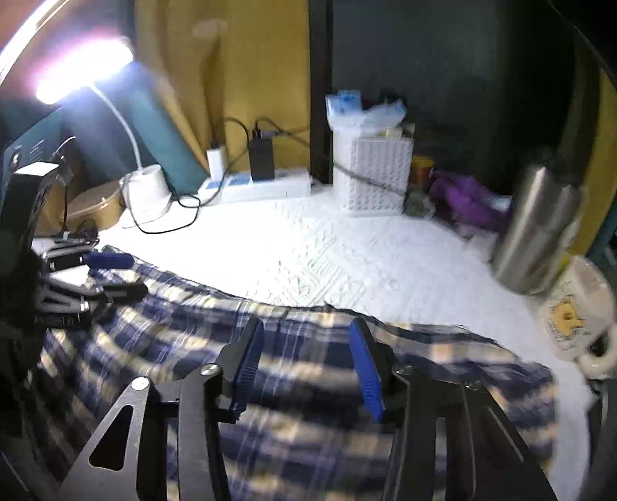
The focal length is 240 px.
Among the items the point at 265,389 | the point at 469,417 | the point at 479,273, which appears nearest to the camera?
the point at 469,417

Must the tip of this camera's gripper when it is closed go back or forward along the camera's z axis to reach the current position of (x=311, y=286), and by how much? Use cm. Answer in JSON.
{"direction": "forward", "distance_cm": 10.6}

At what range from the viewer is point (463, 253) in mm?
260

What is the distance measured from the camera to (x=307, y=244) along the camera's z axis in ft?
0.94

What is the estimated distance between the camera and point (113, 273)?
0.23m

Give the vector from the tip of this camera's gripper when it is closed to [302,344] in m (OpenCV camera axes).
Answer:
(-0.004, 0.021, 0.030)

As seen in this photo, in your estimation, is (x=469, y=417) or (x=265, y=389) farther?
(x=265, y=389)

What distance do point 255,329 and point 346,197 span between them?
255mm

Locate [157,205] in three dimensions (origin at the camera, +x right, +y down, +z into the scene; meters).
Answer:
(-0.269, -0.105, 0.360)

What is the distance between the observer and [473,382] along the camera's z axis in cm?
6.2

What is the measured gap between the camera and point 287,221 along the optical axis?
0.33 meters

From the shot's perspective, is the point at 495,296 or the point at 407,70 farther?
the point at 407,70

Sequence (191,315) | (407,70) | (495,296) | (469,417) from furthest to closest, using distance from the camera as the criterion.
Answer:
(407,70)
(495,296)
(191,315)
(469,417)

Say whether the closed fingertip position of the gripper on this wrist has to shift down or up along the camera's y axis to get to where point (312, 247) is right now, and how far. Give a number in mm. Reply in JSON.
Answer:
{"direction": "up", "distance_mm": 55}

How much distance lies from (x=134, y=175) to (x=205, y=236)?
0.22 m

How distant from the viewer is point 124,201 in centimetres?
35.2

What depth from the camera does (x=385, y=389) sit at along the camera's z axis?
68 mm

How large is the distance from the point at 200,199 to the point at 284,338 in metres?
0.30

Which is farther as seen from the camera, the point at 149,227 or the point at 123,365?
the point at 149,227

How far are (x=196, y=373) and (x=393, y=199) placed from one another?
1.047 ft

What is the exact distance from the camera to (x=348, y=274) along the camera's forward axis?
246 millimetres

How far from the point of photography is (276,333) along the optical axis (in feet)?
0.55

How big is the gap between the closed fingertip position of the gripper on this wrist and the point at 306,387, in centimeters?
4.6

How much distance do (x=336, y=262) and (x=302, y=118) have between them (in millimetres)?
239

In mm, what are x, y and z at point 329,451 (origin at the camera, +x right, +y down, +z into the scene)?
(15, 116, 112)

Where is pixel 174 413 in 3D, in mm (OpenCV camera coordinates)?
(-46, 53, 61)

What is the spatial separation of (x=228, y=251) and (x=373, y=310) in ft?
0.59
